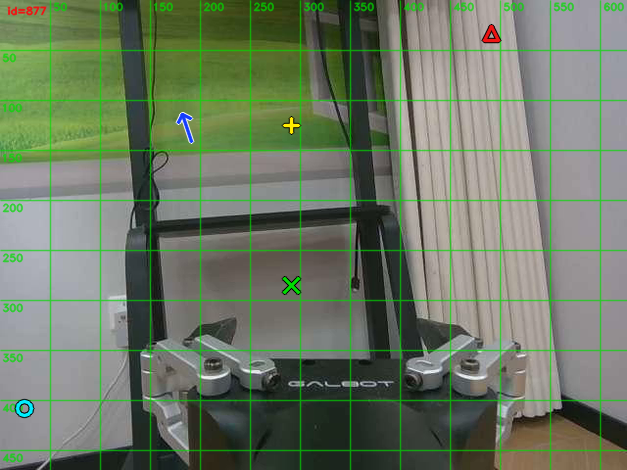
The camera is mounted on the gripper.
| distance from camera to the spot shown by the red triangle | 99 cm. |
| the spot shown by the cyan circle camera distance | 90 cm. |
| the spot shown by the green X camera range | 102 cm. |
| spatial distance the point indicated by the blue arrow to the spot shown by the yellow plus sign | 28 cm. |
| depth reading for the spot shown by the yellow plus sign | 102 cm. |
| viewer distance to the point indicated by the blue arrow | 97 cm. |
